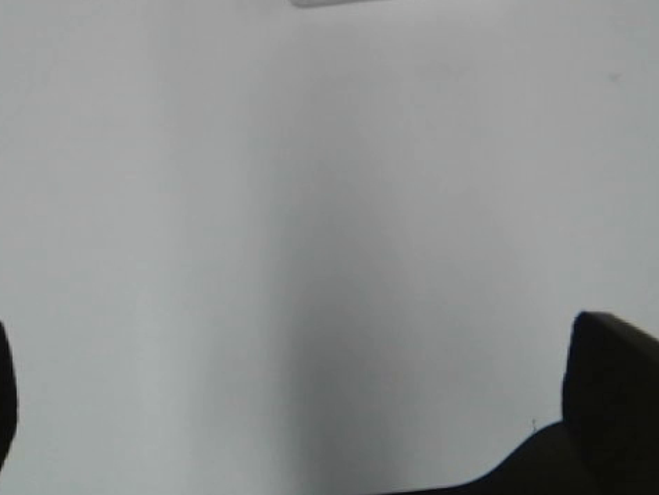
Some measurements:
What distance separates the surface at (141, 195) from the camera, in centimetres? Roughly 36.3 centimetres.
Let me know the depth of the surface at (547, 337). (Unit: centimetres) Roughly 36.5 centimetres.
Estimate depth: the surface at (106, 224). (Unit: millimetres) I'd say 360 millimetres.
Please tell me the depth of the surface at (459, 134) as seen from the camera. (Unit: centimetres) Approximately 37.9 centimetres.
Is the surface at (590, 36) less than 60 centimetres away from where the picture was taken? Yes.
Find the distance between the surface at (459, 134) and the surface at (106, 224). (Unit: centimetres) Estimated: 19.8 centimetres.
